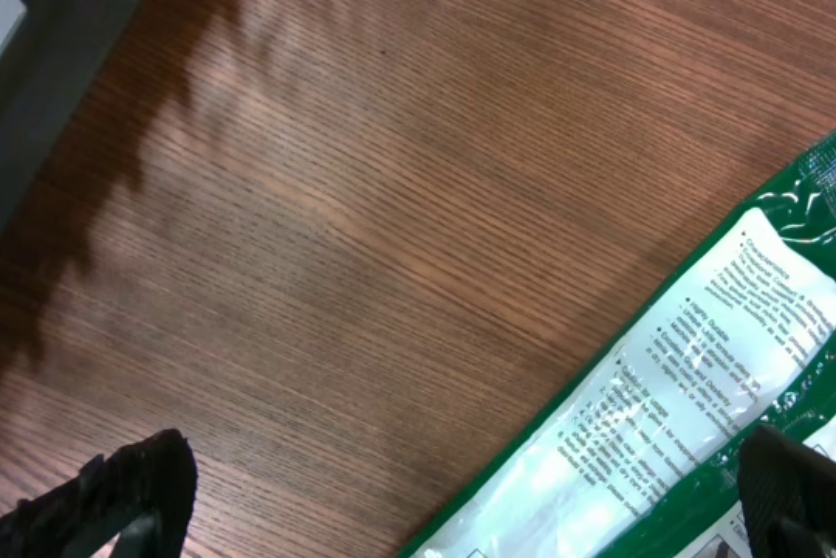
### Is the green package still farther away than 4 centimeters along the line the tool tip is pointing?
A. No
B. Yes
B.

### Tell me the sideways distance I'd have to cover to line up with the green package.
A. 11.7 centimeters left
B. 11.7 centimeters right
B.

